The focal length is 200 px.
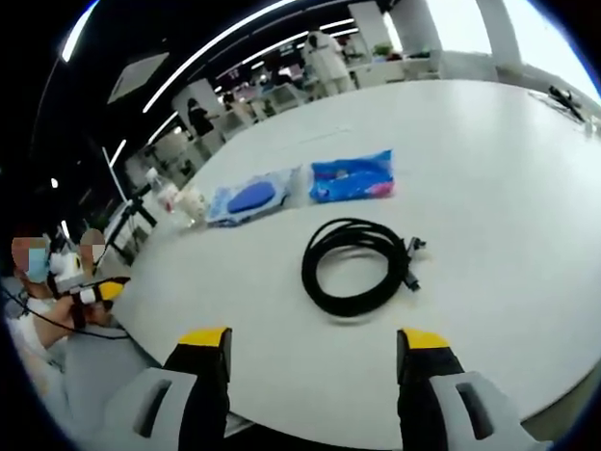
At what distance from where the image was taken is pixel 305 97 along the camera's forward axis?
2.458m

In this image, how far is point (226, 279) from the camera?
0.270 m

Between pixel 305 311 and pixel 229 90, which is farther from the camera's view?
pixel 229 90

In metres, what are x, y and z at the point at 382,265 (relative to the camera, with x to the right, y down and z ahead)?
(0.082, 0.040, 0.189)

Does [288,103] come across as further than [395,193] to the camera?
Yes

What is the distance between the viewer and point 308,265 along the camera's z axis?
0.688 feet

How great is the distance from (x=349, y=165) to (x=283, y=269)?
0.184 meters

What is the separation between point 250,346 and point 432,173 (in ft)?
1.065

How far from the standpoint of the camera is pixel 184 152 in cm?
358.8

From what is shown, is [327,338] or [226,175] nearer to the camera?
[327,338]

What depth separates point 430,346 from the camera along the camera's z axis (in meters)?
0.070

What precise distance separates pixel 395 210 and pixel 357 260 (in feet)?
0.270

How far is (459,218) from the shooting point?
180mm

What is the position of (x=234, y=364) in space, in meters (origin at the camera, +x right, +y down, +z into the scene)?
(-0.073, 0.148, 0.173)

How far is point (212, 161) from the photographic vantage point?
0.894 m

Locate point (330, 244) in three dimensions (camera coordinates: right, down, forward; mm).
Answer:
(33, 20, 217)

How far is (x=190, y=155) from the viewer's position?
361.4 cm

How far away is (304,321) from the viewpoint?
0.600 feet

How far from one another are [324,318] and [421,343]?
113 mm

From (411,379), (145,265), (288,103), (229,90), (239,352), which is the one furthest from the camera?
(229,90)

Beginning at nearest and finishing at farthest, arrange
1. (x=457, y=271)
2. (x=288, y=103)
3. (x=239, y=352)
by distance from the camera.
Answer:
(x=457, y=271) < (x=239, y=352) < (x=288, y=103)

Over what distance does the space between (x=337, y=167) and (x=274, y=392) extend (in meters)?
0.306

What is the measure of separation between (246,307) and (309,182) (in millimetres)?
232
